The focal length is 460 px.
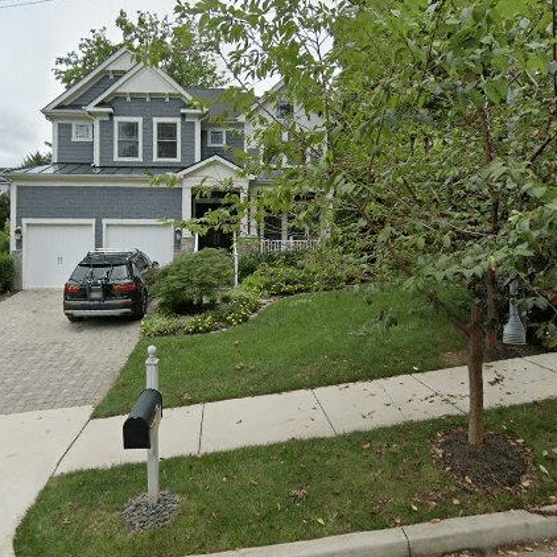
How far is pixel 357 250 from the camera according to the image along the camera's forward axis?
11.9 ft

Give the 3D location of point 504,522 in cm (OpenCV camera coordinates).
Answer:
(146, 158, 322)

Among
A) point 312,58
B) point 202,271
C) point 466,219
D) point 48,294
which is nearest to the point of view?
point 312,58

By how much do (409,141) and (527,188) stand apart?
1150 millimetres

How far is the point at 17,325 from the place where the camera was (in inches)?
382

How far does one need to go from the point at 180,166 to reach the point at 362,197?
46.0 feet

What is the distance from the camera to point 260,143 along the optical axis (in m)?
3.06

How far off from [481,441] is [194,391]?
3124 mm

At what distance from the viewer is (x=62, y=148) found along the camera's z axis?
16.1 meters

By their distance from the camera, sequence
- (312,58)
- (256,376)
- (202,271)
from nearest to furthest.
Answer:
(312,58) < (256,376) < (202,271)

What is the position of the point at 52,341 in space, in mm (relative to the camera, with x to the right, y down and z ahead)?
(-4338, 1184, 8533)

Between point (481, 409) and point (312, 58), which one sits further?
point (481, 409)

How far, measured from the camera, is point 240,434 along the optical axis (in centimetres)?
449

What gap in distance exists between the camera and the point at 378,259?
3.30 metres

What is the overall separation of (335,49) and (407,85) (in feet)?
1.70

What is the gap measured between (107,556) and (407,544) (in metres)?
1.88

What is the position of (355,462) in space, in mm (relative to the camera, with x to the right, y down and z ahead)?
(612, 1485, 3884)

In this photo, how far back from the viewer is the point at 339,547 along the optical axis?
2.99 m

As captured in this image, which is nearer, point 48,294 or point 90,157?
point 48,294

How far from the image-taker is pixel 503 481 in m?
3.62

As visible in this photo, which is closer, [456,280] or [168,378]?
[456,280]

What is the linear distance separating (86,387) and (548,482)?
529 centimetres

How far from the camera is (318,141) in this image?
278 cm
